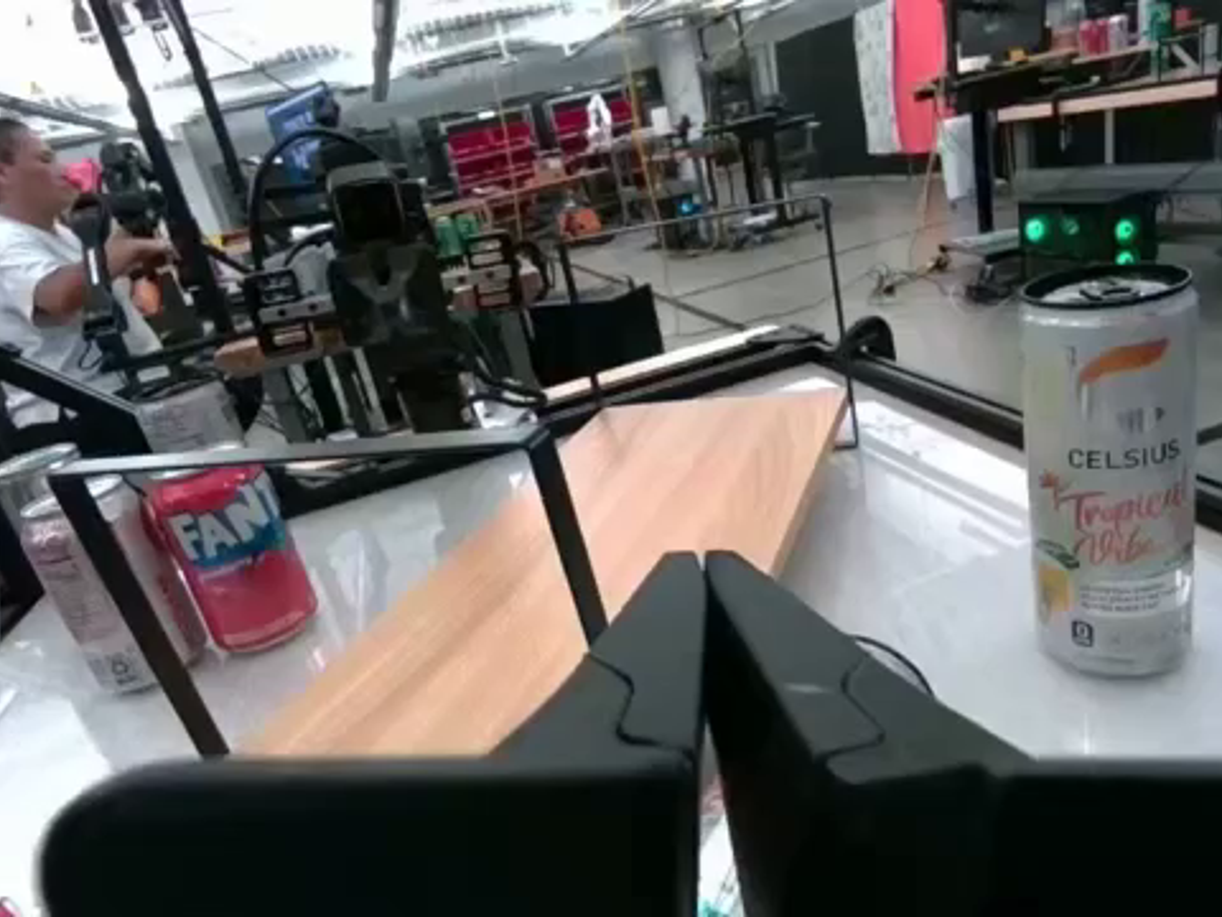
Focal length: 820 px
foreground pick, the black frame bar located at [482, 444] vs the slim can located at [1108, 317]: the black frame bar
the slim can located at [1108, 317] length estimate: 0.160 metres
